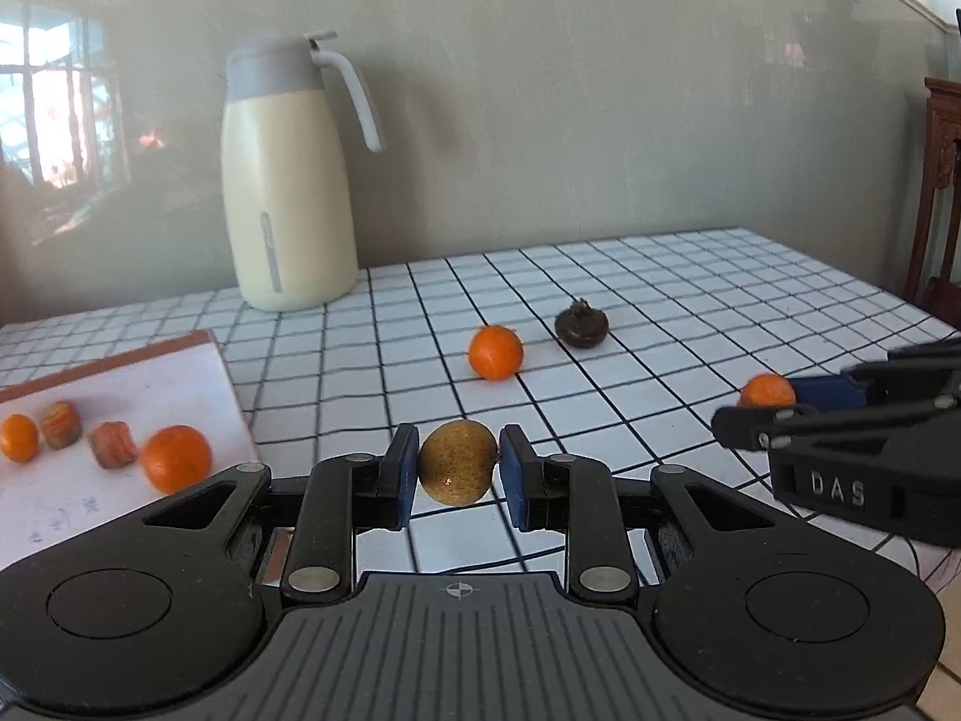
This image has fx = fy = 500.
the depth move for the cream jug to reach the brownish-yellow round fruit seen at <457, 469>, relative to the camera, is closer
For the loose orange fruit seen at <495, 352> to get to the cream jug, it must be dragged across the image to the left.
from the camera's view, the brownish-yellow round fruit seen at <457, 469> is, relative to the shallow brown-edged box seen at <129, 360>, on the right.
